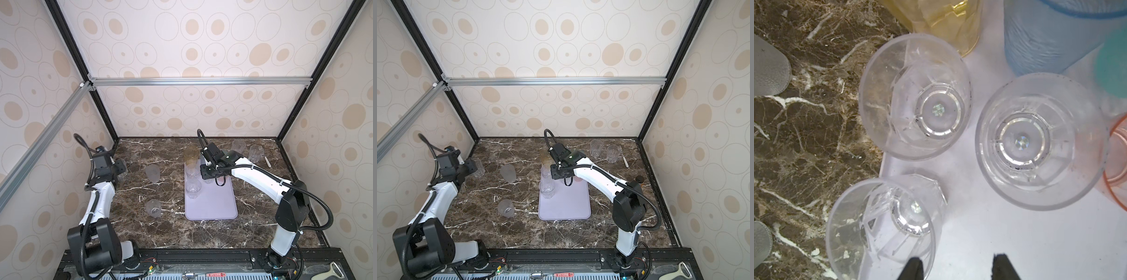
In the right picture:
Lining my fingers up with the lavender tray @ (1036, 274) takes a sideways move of 0.08 m right.
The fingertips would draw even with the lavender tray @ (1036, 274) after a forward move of 0.08 m.
